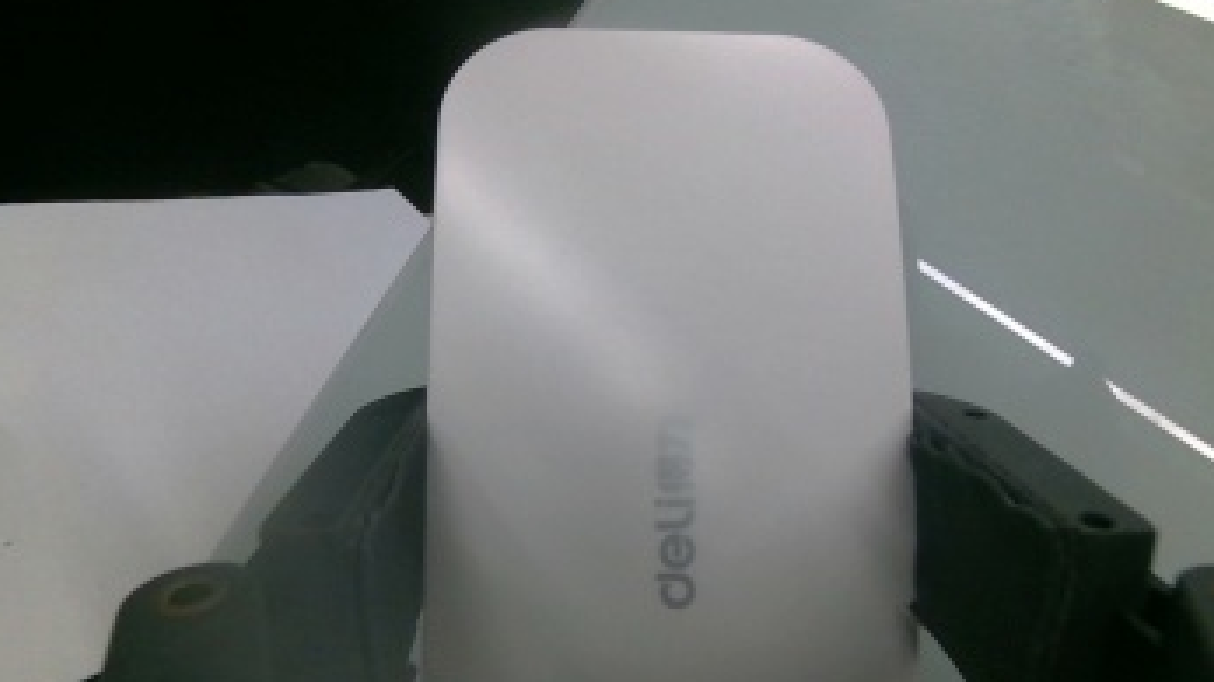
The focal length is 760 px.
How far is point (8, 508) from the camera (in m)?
0.269
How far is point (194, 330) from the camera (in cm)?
37.3
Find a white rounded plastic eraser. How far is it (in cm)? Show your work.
Position in the image: (673, 659)
Edges: (432, 423), (907, 423)
Size in pixels = 907 − 432 = 475 px
True size ≈ 5.6 cm
Distance from the camera = focal length × true size ÷ size in pixels = 760 × 5.6 ÷ 475 = 9.0 cm
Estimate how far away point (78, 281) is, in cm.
36.6
